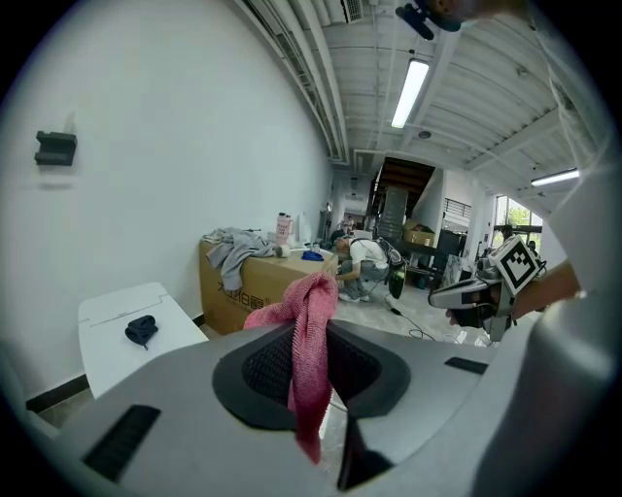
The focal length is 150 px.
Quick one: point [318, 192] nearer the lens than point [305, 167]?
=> no
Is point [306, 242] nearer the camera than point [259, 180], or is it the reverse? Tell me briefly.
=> In the comparison between point [306, 242] and point [259, 180], the closer to the camera is point [259, 180].
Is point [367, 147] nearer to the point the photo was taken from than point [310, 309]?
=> no
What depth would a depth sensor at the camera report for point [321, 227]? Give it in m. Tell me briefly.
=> Point [321, 227] lies at roughly 3.67 m from the camera.
